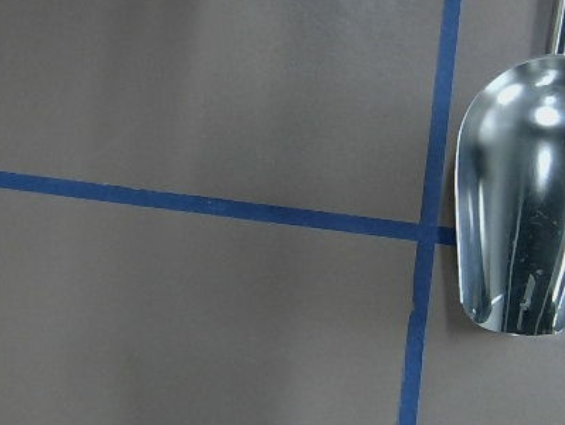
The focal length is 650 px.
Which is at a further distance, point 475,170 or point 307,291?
point 307,291

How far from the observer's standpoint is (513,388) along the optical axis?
1.189 feet

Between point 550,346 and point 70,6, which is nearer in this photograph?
point 550,346

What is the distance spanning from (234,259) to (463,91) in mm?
166

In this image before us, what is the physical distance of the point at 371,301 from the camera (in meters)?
0.371

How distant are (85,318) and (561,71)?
0.293 meters

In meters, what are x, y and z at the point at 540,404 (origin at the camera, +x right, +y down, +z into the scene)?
(0.142, 0.105, 0.361)

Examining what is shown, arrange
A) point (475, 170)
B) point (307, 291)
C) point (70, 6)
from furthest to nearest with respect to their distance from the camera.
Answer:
point (70, 6), point (307, 291), point (475, 170)

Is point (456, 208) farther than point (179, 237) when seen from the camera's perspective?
No

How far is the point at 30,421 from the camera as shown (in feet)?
1.213

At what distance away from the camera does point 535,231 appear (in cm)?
34.4

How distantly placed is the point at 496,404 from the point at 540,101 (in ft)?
0.545

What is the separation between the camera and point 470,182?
13.82 inches

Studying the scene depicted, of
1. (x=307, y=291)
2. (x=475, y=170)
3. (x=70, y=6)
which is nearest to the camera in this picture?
(x=475, y=170)

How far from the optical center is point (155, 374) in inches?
14.59

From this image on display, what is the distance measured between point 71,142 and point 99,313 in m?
0.103

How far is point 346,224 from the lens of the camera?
37.6 centimetres

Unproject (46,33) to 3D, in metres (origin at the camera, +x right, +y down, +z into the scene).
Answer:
(-0.144, -0.109, 0.395)

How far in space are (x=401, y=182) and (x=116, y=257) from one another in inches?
6.71

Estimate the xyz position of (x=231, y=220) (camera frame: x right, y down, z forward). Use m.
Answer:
(-0.030, 0.004, 0.379)

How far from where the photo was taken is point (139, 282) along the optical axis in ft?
1.236

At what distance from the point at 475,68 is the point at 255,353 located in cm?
20.9

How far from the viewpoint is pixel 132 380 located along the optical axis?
371mm
